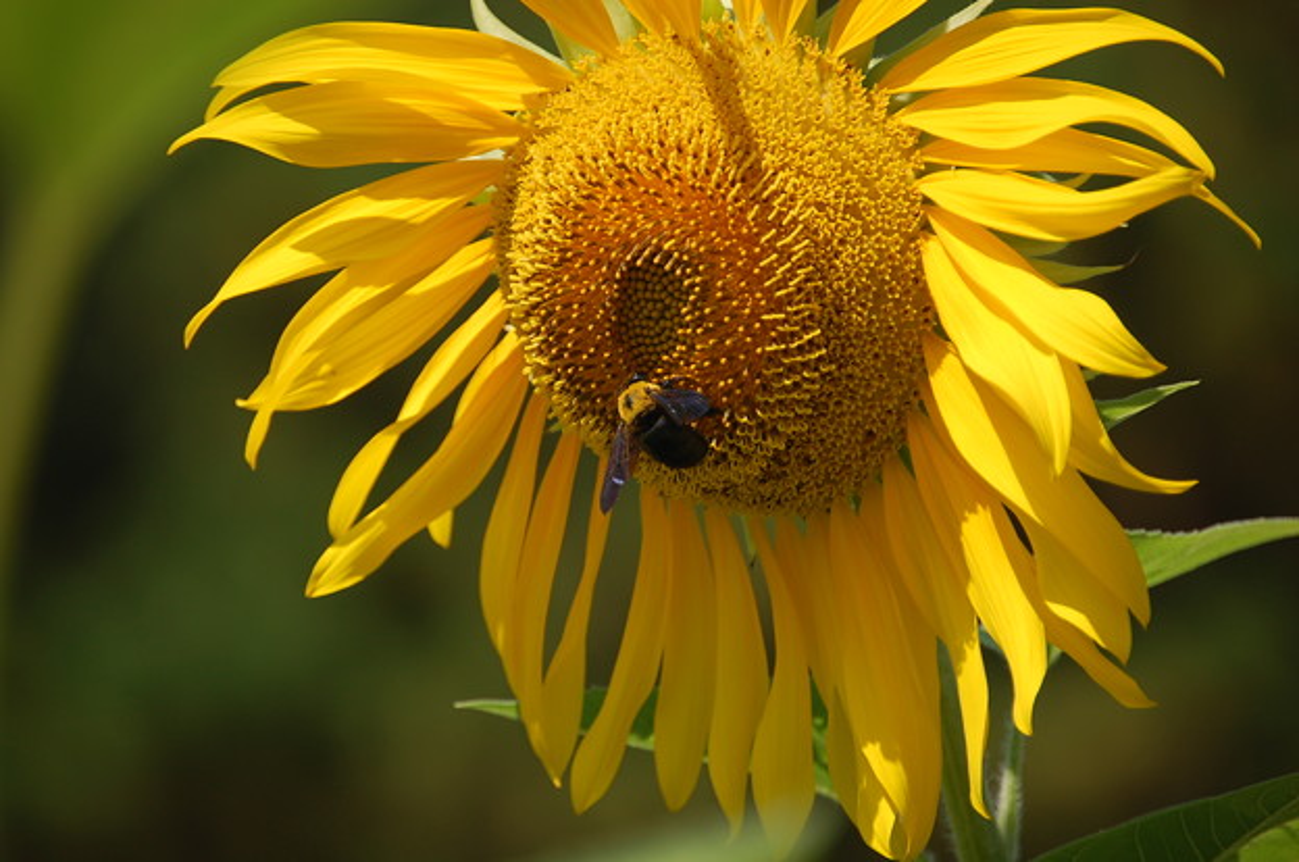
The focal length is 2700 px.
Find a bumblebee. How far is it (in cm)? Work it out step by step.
Position in the image: (654, 432)
Edge pixels: (600, 509), (692, 390)
Size in pixels = √((692 − 600)² + (509 − 390)²) = 150 px
Real size ≈ 2.8 cm
Distance from the camera = focal length × real size ÷ size in pixels = 2700 × 2.8 ÷ 150 = 50.4 cm
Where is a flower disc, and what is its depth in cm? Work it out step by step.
Position in the image: (723, 259)
Edge pixels: (606, 59), (852, 492)
Size in pixels = √((852 − 606)² + (492 − 59)²) = 498 px
Real size ≈ 9.4 cm
Distance from the camera = focal length × real size ÷ size in pixels = 2700 × 9.4 ÷ 498 = 51.0 cm
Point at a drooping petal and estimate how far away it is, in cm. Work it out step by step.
Position in the image: (394, 63)
Edge pixels: (232, 63), (569, 71)
Size in pixels = √((569 − 232)² + (71 − 63)²) = 337 px
Real size ≈ 6.5 cm
Distance from the camera = focal length × real size ÷ size in pixels = 2700 × 6.5 ÷ 337 = 52.1 cm
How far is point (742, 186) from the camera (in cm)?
50.9
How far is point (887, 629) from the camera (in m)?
0.517
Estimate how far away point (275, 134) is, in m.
0.517
